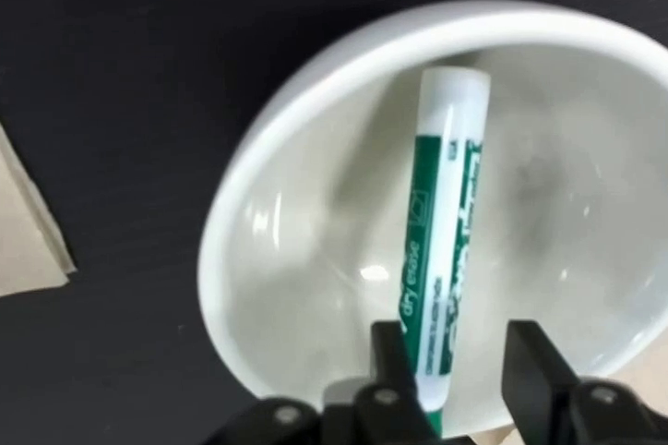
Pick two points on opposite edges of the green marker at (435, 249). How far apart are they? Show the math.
Real size ≈ 1.6 cm
Edges: (404, 246), (467, 253)
Size in pixels = √((467 − 404)² + (253 − 246)²) = 63 px
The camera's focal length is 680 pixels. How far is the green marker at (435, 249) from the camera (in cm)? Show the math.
Depth = focal length × real size / size in pixels = 680 × 1.6 / 63 = 17.3 cm
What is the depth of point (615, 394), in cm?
12.7
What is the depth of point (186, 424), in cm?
28.1
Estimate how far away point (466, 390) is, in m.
0.200
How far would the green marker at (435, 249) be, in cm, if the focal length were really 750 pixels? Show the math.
Depth = focal length × real size / size in pixels = 750 × 1.6 / 63 = 19.0 cm
